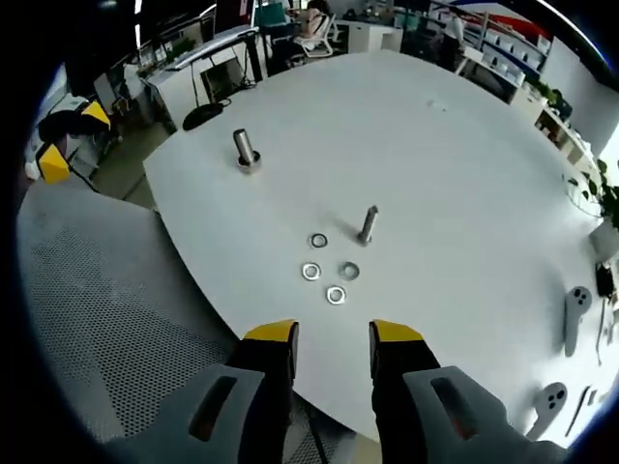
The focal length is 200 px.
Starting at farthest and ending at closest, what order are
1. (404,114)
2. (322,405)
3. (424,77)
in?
1. (424,77)
2. (404,114)
3. (322,405)

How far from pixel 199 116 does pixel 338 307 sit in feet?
1.576

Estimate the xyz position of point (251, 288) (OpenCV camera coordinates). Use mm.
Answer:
(-74, 56, 197)

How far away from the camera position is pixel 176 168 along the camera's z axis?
297 mm

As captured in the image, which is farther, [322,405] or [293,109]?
[293,109]

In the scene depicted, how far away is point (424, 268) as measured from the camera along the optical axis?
199 mm

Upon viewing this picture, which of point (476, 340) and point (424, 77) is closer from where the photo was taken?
point (476, 340)

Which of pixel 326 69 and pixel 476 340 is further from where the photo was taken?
pixel 326 69

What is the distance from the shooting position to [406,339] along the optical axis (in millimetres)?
78

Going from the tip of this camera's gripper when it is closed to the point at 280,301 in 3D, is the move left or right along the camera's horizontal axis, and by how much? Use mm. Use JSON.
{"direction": "left", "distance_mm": 55}

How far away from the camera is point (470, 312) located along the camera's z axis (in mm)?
172

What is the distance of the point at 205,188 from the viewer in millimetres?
264

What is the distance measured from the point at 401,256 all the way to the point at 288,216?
0.134 metres

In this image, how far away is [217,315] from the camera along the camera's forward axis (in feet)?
0.635

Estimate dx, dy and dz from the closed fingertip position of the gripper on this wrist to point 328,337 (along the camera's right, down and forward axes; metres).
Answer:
(-0.008, 0.041, 0.045)

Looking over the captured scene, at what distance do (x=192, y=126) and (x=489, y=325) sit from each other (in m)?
0.637

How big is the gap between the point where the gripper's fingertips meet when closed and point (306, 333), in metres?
0.067

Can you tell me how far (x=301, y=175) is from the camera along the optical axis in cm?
26.4

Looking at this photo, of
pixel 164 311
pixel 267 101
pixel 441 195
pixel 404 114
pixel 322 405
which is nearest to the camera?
pixel 322 405

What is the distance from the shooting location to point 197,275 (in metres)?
0.204

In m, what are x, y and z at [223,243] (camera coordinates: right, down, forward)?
(-0.118, 0.011, 0.222)

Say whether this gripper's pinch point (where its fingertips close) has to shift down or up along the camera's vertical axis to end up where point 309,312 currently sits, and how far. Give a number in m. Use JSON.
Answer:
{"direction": "down", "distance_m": 0.019}

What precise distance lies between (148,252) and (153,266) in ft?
0.085

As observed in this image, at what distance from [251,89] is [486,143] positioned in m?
0.598

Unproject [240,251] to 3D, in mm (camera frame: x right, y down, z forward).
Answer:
(-94, 20, 216)

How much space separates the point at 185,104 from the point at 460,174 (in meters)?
2.110

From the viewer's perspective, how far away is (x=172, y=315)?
183 millimetres
